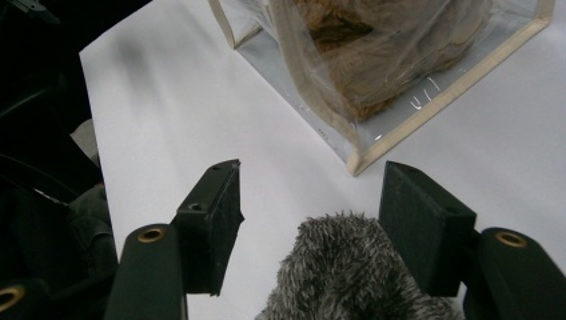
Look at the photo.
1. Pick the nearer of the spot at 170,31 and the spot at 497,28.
the spot at 497,28
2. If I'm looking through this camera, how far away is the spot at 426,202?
7.4 cm
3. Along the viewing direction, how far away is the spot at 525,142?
19.0 cm
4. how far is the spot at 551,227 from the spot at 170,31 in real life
49.9 cm
